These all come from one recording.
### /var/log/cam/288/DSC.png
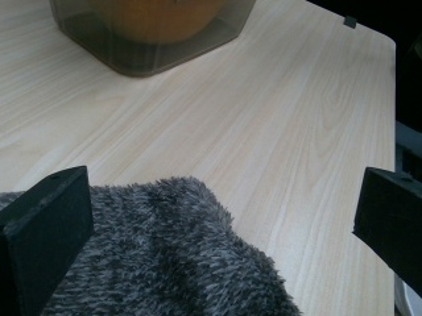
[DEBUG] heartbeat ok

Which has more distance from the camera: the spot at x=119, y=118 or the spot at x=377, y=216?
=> the spot at x=119, y=118
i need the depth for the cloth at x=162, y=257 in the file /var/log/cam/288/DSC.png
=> about 13.8cm
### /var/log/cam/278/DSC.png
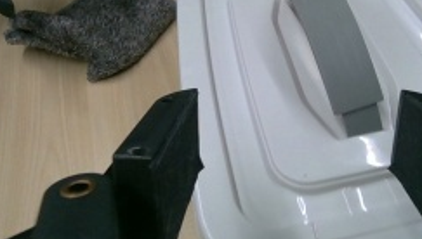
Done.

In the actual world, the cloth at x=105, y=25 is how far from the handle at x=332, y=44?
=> about 32.8cm
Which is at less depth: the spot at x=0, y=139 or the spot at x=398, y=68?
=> the spot at x=398, y=68
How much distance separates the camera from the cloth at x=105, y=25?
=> about 43.8cm
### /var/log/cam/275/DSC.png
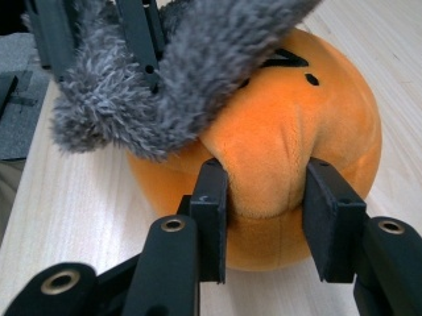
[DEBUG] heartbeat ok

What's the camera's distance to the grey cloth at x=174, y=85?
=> about 9.5cm
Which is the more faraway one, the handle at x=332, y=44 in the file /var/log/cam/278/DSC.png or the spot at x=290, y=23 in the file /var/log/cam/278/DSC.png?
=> the spot at x=290, y=23 in the file /var/log/cam/278/DSC.png
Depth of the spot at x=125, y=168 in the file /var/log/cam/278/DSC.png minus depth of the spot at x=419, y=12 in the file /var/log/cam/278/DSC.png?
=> about -15.0cm
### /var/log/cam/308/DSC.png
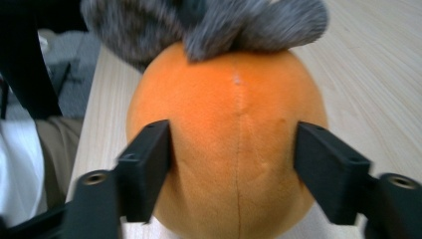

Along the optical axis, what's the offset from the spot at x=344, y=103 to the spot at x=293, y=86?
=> about -12.7cm
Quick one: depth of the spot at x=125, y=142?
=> about 18.8cm
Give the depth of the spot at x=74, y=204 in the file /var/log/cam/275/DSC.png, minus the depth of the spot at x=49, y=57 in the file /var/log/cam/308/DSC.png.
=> -114.8cm
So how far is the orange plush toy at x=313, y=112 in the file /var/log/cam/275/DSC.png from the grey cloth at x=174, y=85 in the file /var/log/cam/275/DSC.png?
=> about 4.5cm
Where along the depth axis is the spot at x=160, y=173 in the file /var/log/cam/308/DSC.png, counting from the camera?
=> about 7.8cm
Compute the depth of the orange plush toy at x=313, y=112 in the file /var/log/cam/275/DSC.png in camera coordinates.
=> about 8.1cm
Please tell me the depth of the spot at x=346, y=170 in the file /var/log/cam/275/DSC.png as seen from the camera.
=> about 9.1cm
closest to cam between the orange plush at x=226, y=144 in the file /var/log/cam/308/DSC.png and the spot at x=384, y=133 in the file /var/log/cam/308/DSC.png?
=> the orange plush at x=226, y=144 in the file /var/log/cam/308/DSC.png
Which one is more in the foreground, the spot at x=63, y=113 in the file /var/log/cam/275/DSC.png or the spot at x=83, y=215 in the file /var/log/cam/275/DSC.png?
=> the spot at x=63, y=113 in the file /var/log/cam/275/DSC.png
